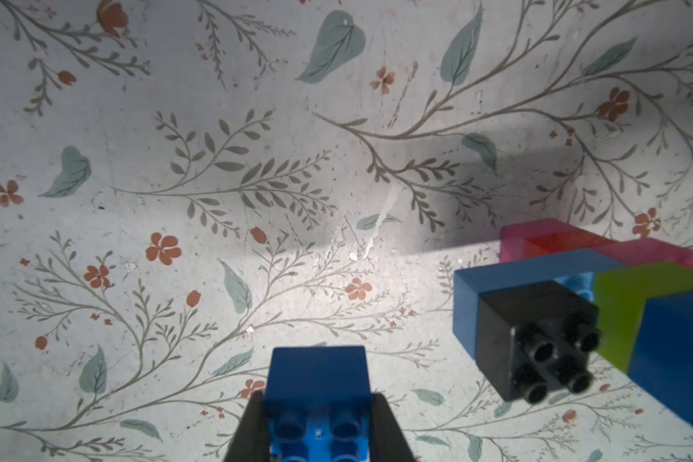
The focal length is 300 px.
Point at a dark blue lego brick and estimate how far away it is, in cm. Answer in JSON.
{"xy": [318, 386], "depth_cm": 8.9}
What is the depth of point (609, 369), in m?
0.22
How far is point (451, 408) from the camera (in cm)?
21.1
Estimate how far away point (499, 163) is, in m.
0.16
